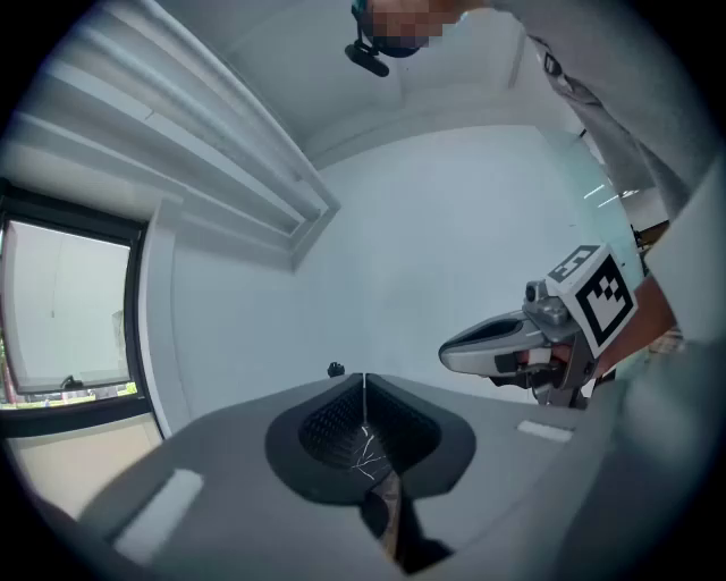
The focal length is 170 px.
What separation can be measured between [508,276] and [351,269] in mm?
1062

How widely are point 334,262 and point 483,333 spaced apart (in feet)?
3.900

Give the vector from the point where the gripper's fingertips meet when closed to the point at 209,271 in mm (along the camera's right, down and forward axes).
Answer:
(-778, -152, 581)

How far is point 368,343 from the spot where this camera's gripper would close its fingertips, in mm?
1096

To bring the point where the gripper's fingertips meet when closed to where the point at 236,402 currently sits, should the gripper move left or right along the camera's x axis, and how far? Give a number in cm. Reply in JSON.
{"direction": "left", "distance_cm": 64.5}

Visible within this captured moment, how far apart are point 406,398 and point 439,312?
1064mm

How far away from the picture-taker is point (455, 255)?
100.4 cm

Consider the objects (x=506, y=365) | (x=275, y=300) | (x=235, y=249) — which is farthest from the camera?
(x=275, y=300)

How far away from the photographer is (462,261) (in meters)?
0.989

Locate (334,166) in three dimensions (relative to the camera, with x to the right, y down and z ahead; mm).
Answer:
(-255, -1133, 1336)

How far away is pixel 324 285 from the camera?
128.7 centimetres

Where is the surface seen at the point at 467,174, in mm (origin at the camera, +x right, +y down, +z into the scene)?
(760, -845, 975)

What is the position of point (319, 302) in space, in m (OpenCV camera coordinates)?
(-0.332, 0.086, 1.294)

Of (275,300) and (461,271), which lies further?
(275,300)

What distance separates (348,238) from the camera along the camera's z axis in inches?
49.06

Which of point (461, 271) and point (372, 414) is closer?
point (372, 414)

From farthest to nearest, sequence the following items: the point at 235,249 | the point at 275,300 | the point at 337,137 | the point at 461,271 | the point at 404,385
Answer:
1. the point at 337,137
2. the point at 275,300
3. the point at 461,271
4. the point at 235,249
5. the point at 404,385

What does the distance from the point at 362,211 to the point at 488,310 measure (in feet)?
3.627

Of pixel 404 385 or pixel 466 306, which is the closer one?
pixel 404 385

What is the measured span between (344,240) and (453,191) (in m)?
0.865

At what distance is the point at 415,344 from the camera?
3.488ft

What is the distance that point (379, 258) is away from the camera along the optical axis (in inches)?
45.91

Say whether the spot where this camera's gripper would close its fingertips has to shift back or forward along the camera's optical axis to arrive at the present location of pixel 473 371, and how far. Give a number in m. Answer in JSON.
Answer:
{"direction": "forward", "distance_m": 0.024}

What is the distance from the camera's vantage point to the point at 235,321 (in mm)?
792

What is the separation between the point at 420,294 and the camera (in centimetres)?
107.0

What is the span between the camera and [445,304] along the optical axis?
1.017 m

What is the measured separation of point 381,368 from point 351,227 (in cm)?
104.7
